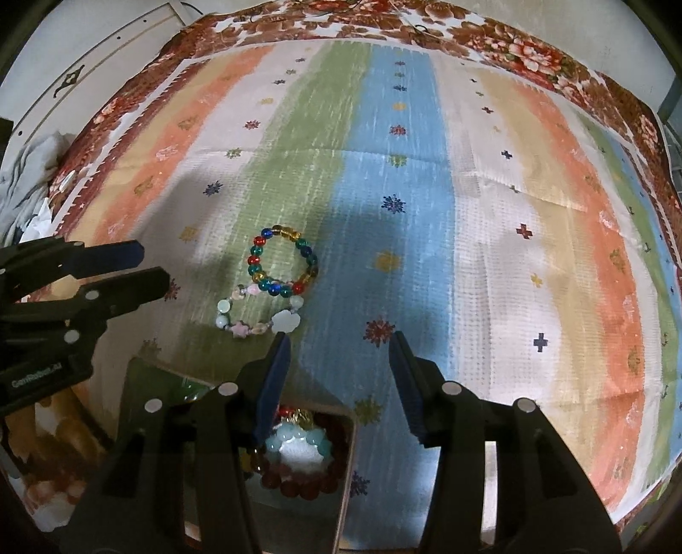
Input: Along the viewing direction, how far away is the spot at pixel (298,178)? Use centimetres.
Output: The spot at pixel (298,178) sits about 24.9 cm away.
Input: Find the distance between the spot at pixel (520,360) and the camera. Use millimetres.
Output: The camera is 167 mm from the spot at pixel (520,360).
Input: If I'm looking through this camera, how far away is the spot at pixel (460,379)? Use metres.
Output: About 0.167 m.
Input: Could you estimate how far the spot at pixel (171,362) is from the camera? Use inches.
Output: 7.1 in, roughly.
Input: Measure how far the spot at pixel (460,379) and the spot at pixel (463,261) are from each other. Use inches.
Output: Best guess: 3.9 in.
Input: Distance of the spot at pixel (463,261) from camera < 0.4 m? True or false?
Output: True.
